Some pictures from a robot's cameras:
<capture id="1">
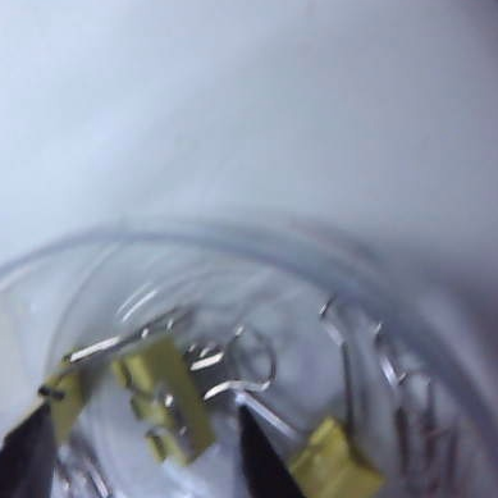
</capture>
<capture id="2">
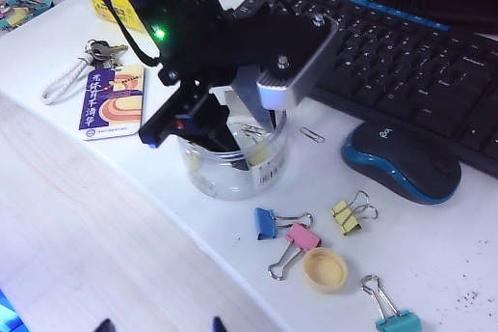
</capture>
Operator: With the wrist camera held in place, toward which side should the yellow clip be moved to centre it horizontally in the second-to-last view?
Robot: right
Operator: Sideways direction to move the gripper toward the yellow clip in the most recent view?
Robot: right
